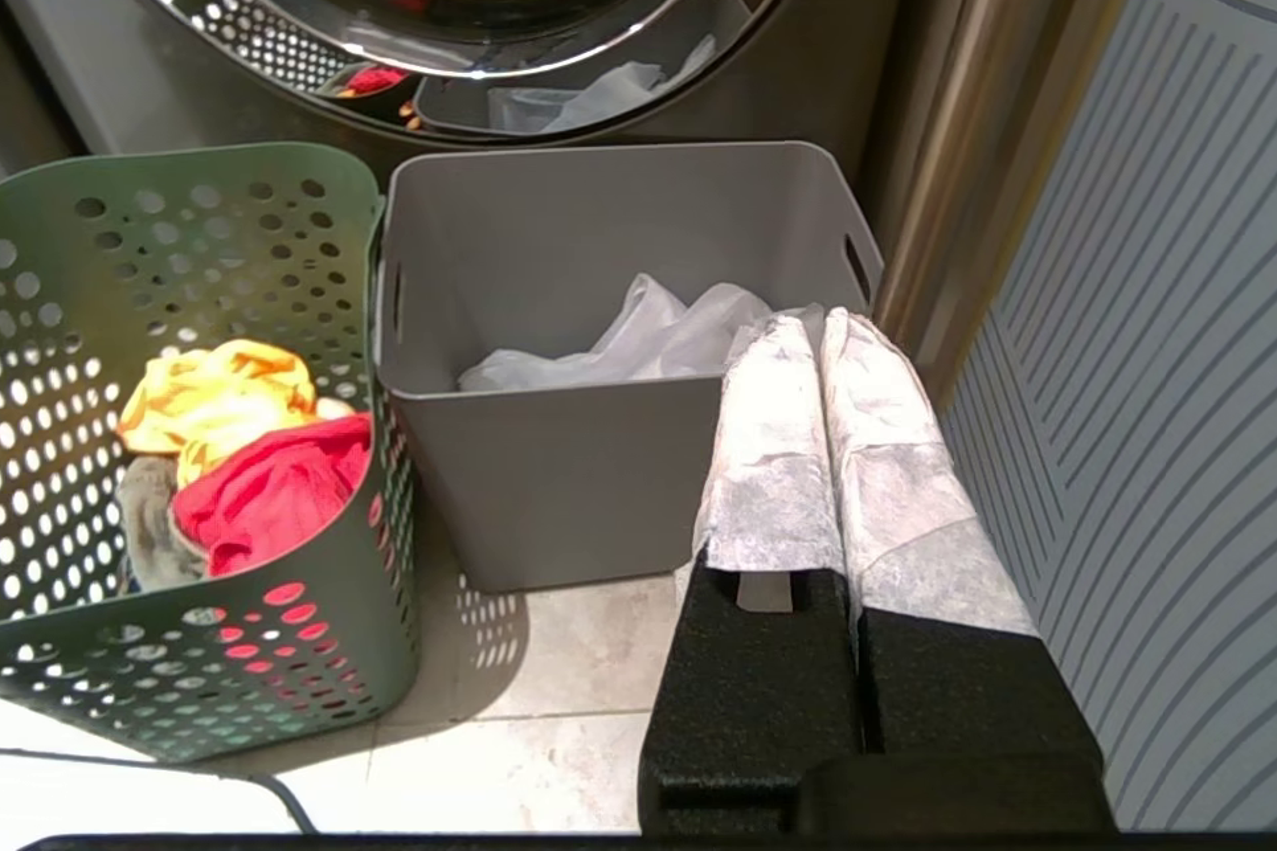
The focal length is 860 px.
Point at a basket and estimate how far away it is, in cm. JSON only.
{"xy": [115, 260], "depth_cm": 66.2}
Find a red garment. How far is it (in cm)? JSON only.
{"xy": [262, 502], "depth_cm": 58.2}
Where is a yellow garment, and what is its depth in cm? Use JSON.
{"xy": [216, 396], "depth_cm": 69.5}
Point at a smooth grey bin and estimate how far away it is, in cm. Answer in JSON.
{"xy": [563, 471], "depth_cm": 60.7}
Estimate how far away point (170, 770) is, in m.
0.62
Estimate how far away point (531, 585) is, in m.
0.73
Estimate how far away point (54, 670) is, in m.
0.45
